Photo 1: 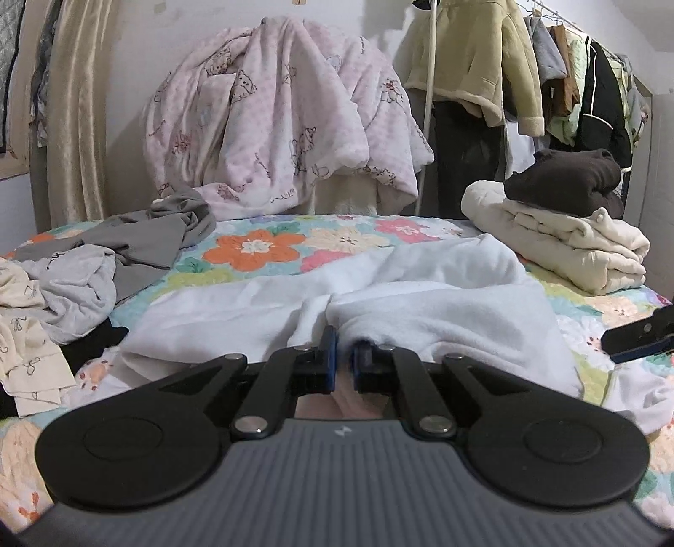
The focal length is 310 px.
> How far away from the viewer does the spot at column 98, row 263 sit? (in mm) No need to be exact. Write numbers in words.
Three hundred thirty-five millimetres
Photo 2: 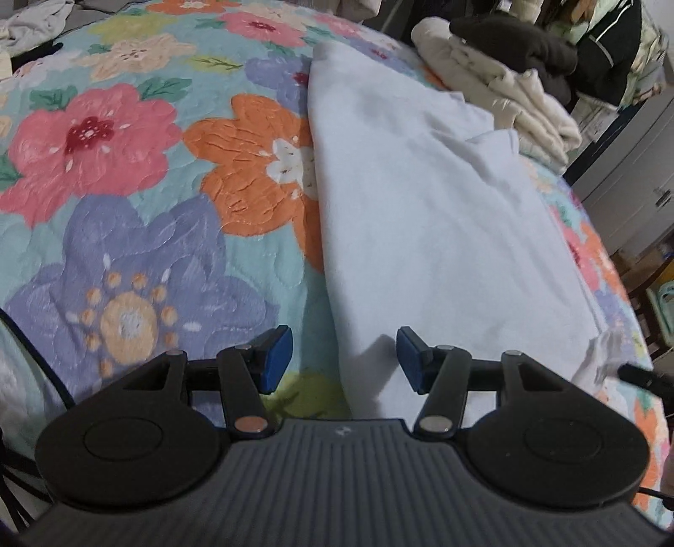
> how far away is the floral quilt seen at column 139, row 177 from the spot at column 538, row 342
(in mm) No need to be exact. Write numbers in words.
Three hundred five millimetres
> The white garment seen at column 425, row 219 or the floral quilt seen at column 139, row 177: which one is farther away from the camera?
The white garment
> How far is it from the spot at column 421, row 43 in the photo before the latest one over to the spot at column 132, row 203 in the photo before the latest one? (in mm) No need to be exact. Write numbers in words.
One thousand three hundred eighty-five millimetres
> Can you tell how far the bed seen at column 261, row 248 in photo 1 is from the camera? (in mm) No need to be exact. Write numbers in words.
Five hundred thirty-five millimetres
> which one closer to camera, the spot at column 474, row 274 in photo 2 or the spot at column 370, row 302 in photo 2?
The spot at column 370, row 302 in photo 2
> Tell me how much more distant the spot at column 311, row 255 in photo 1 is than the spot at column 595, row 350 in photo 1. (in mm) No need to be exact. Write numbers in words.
Two hundred fifteen millimetres
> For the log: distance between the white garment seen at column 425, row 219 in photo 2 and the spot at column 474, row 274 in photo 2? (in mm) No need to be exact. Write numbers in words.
Fifty-eight millimetres
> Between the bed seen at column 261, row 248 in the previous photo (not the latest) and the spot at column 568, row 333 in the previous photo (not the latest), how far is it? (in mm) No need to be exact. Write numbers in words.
Four hundred ninety-nine millimetres
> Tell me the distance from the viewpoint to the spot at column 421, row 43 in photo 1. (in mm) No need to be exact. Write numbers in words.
One thousand fifty-one millimetres
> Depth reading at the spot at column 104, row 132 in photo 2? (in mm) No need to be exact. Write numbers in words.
One hundred sixty-seven millimetres
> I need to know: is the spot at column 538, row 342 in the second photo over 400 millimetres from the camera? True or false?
False
